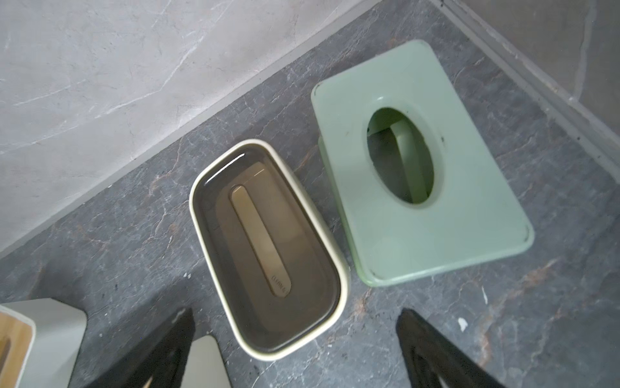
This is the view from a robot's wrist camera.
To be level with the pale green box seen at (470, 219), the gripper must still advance 0.063 m.
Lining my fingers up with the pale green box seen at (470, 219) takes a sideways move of 0.115 m to the right.
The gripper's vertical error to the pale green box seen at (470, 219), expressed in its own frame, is 0.009 m up.
